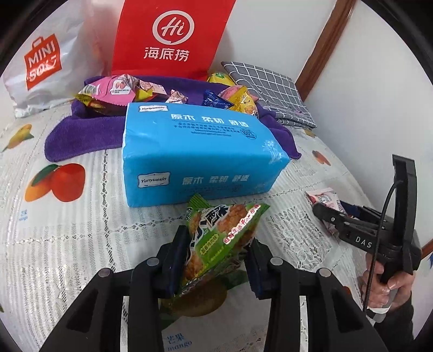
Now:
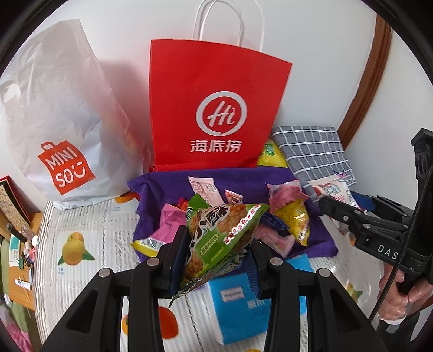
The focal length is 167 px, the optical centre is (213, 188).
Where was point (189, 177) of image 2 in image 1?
[141, 81]
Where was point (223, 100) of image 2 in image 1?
[175, 16]
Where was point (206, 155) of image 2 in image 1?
[157, 62]
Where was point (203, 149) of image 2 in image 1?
[155, 56]
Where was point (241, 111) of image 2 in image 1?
[189, 26]
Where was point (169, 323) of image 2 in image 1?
[75, 180]
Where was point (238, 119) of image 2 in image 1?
[186, 31]
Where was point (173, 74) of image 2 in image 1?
out of view
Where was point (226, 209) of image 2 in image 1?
on the gripper
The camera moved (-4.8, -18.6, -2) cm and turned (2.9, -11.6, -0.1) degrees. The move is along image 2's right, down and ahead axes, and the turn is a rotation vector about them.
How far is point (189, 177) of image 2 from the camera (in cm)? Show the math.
Match in image 1: (141, 81)
Lens distortion: too large to triangulate
Depth by eye ≈ 31.9 cm
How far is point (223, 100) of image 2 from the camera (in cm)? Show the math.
Match in image 1: (175, 16)
Lens distortion: too large to triangulate
Depth by eye ≈ 23.0 cm
